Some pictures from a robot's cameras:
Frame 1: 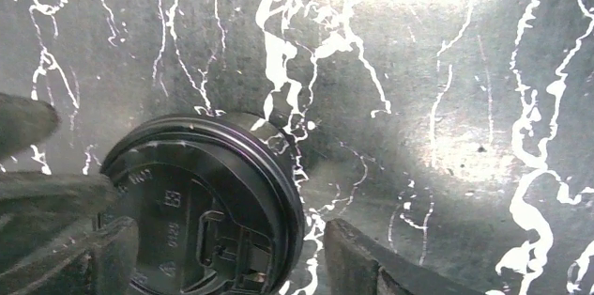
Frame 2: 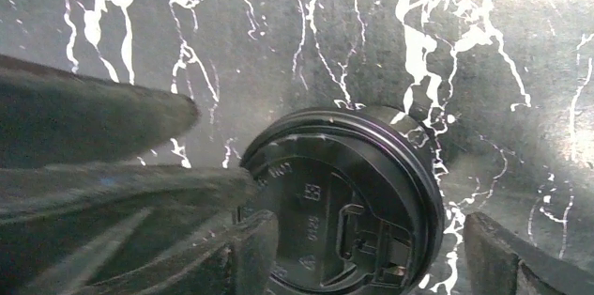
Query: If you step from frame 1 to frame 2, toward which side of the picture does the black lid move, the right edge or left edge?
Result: right edge
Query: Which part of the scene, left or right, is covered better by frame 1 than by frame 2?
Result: right
